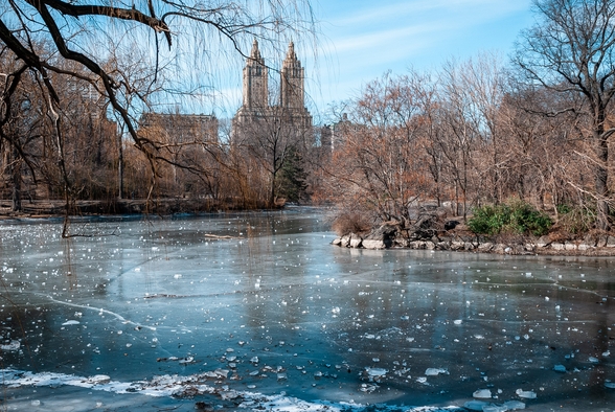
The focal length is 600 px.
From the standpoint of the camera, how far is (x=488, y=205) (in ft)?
66.8

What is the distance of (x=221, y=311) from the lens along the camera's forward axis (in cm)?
927

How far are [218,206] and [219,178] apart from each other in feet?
0.99

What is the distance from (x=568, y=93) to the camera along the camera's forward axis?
31879mm

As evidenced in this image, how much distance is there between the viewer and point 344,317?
901cm

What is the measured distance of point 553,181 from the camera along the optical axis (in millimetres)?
18705

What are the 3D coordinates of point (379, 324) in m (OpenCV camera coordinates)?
(1.01, 1.69, 8.58)

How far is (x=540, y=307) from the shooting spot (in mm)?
9852

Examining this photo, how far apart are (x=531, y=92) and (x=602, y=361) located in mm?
23509

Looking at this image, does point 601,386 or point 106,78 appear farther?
point 601,386

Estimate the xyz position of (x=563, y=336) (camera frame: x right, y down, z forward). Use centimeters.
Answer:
(337, 171, 804)

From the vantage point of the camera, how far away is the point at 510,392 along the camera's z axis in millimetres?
5858

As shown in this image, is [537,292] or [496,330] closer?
[496,330]

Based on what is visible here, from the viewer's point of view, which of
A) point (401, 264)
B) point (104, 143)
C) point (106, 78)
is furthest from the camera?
point (401, 264)

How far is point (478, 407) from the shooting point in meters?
5.46

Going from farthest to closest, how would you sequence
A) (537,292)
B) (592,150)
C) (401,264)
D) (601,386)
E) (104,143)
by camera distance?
(592,150)
(401,264)
(537,292)
(601,386)
(104,143)

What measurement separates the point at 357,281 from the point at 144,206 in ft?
28.8

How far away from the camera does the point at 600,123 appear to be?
63.8 ft

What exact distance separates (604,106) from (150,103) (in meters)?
19.3

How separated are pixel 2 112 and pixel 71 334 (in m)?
4.87

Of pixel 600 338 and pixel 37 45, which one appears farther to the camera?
pixel 600 338

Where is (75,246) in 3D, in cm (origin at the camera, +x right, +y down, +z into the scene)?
(-703, 122, 1792)

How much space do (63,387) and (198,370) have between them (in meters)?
1.35
